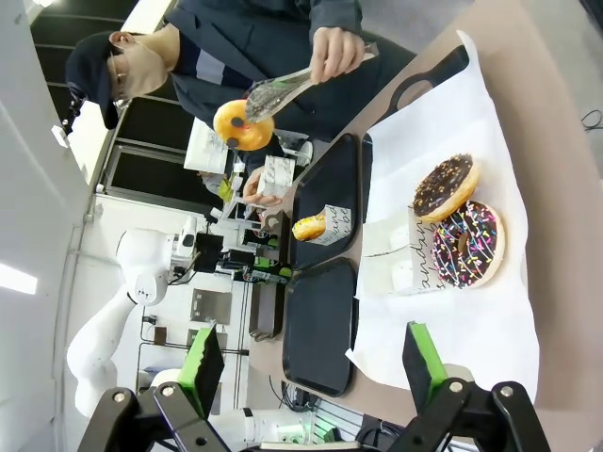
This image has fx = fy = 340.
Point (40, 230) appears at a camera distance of 2291 millimetres.
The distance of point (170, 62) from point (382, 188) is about 534 millimetres.
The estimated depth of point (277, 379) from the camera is 852 millimetres.
